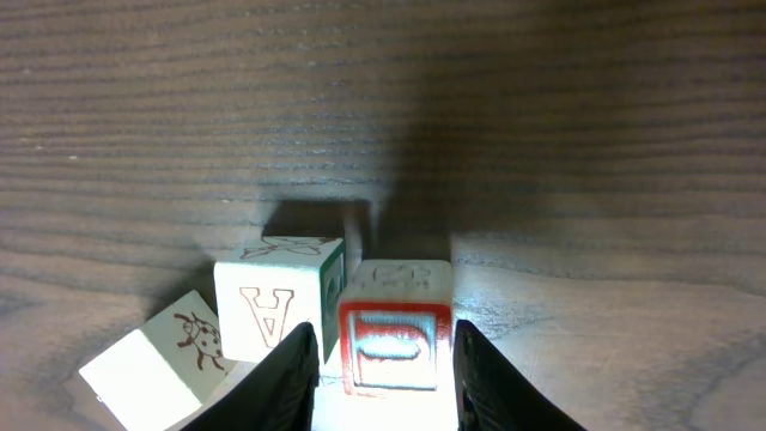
(1) What three-part shift, in the hand's frame, reaches the red-lettered block?
Solution: right by 4 millimeters, up by 8 millimeters, forward by 8 millimeters
